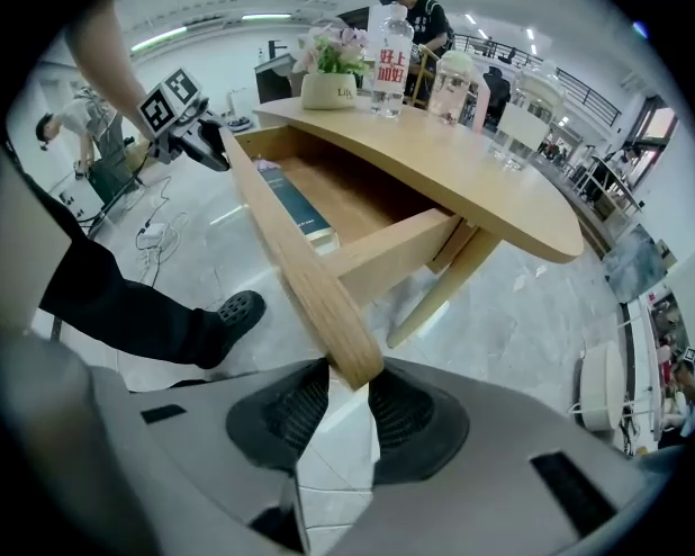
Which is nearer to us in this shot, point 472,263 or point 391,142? Point 391,142
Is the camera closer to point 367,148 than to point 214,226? Yes
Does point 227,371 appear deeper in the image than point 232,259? No
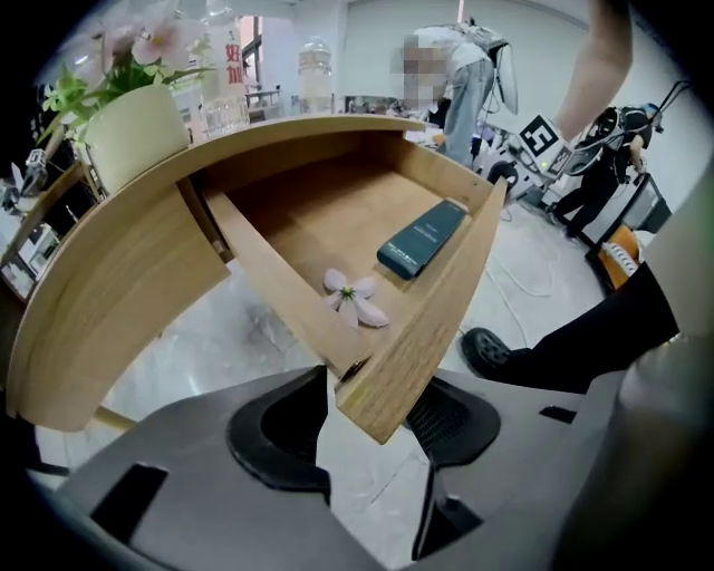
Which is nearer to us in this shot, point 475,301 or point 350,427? Point 350,427
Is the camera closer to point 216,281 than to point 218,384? Yes
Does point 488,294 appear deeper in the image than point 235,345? Yes
